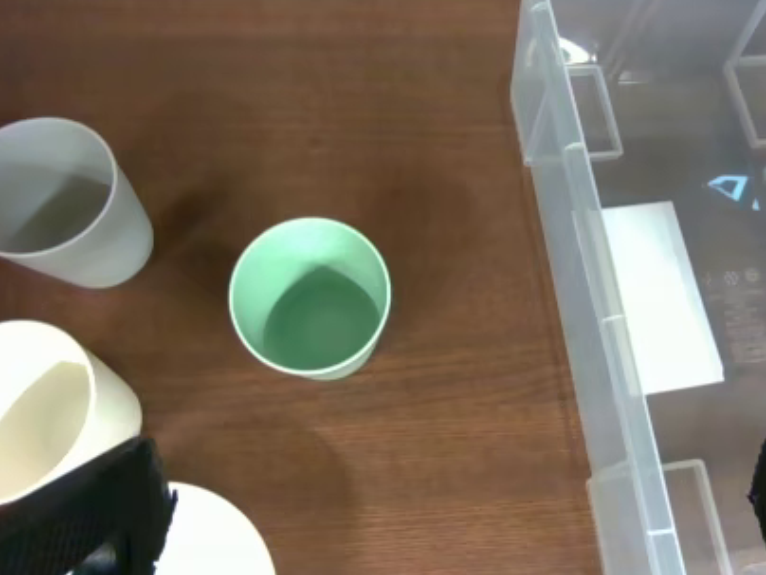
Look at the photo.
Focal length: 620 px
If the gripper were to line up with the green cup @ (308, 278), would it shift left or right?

Left, I think.

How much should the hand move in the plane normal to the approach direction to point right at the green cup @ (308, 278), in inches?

It's 3.7 in left and 4.0 in down.

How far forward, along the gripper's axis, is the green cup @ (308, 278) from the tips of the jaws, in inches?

Roughly 9.7 in ahead of the tips.

